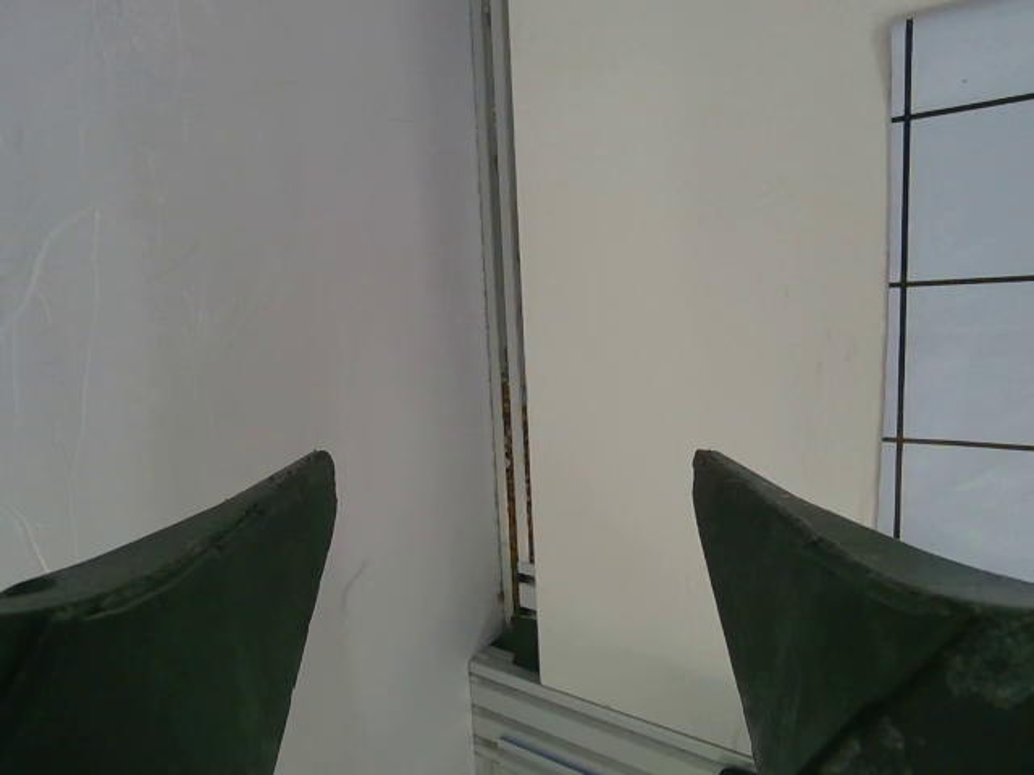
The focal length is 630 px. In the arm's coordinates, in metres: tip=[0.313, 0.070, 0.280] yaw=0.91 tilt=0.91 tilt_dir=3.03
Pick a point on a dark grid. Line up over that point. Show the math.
Dark grid: pixel (899, 439)
Spot straight below the gripper: (770, 367)
Offset right in the picture ≈ 0.067 m
Offset up in the picture ≈ -0.036 m
Picture right, in the arm's axes = (cos(yaw), sin(yaw)) = (cos(0.91), sin(0.91)) = (0.614, 0.790)
Picture up, in the arm's axes = (-sin(yaw), cos(yaw)) = (-0.790, 0.614)
Move = offset right * picture right + offset up * picture up = 0.067 * (0.614, 0.790) + (-0.036) * (-0.790, 0.614) = (0.070, 0.031) m
New position = tip + move = (0.313, 0.070) + (0.070, 0.031) = (0.383, 0.101) m
Distance to move = sqrt(0.070^2 + 0.031^2) = 0.077 m
Lined up to begin with (within 0.02 m)? 0.077 >= 0.02, so no
